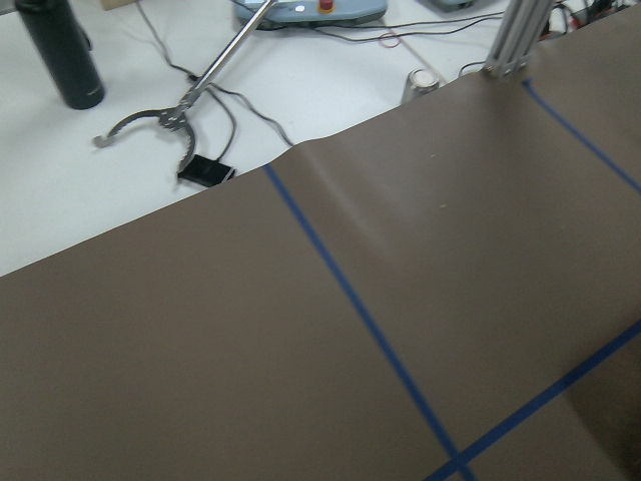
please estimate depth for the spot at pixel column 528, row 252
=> 54.6 centimetres
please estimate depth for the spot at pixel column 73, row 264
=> 51.9 centimetres
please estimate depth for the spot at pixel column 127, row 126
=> 76.2 centimetres
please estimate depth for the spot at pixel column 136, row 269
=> 51.8 centimetres
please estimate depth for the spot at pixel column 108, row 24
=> 90.2 centimetres
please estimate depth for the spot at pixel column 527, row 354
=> 48.2 centimetres
